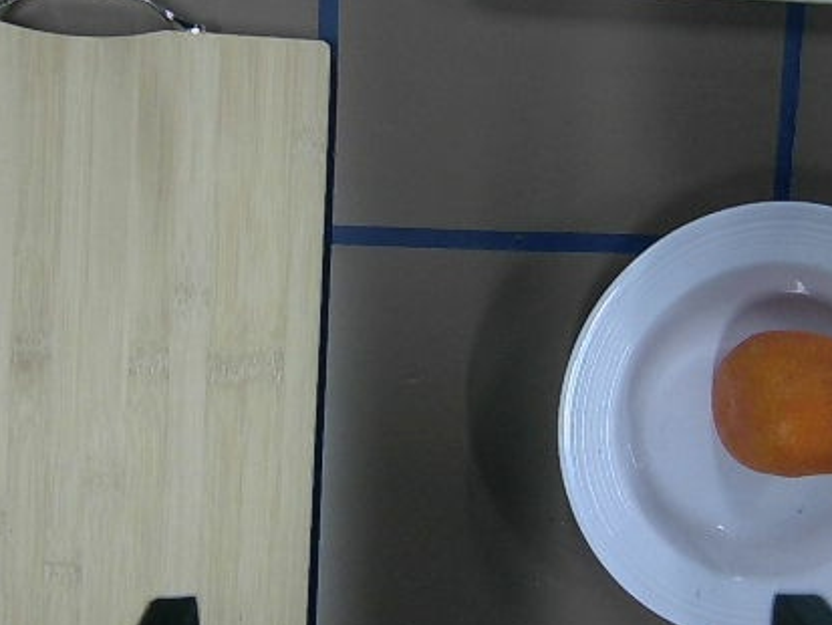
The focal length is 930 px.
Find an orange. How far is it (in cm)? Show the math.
Location: (794, 394)
Opposite edges: (796, 331), (796, 474)
Size in the image = 474 − 331 = 143 px
Physical size ≈ 6.9 cm
Depth = focal length × physical size / size in the image = 930 × 6.9 / 143 = 44.9 cm
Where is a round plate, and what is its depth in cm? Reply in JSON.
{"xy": [696, 533], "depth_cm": 48.8}
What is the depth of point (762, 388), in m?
0.438
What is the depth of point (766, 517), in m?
0.498
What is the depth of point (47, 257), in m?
0.457
